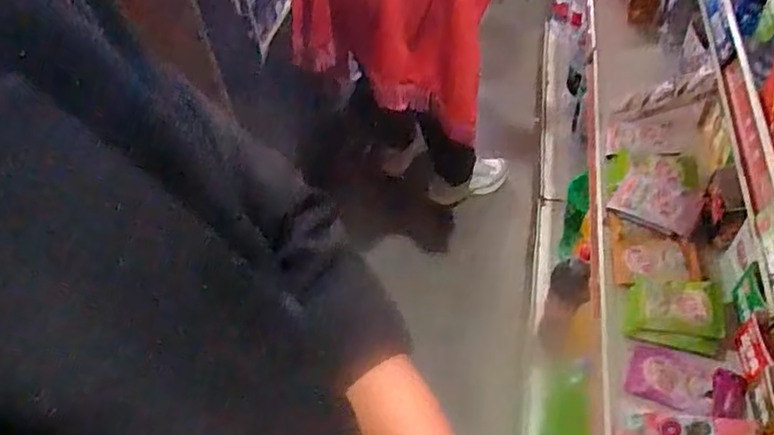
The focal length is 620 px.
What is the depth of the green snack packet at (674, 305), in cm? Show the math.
Edge pixels: (625, 306), (724, 312)
Physical size ≈ 13.0 cm
Size in pixels = √((724 − 625)² + (312 − 306)²) = 99 px
Distance from the camera = focal length × physical size ÷ size in pixels = 620 × 13.0 ÷ 99 = 81.4 cm
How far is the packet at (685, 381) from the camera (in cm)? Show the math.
Edge pixels: (626, 369), (745, 400)
Physical size ≈ 15.0 cm
Size in pixels = √((745 − 626)² + (400 − 369)²) = 123 px
Distance from the camera = focal length × physical size ÷ size in pixels = 620 × 15.0 ÷ 123 = 75.6 cm
